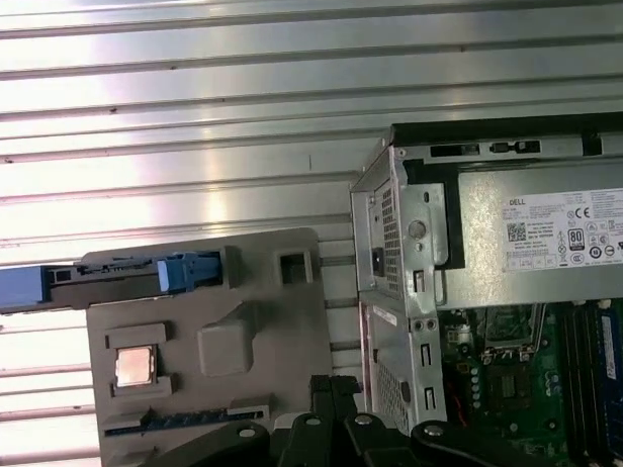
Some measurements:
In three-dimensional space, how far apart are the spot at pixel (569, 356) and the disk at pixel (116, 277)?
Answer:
37.8 centimeters.
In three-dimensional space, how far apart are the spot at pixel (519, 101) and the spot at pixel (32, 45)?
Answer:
47.6 centimeters.
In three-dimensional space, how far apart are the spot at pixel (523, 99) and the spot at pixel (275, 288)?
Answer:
30.4 centimeters.
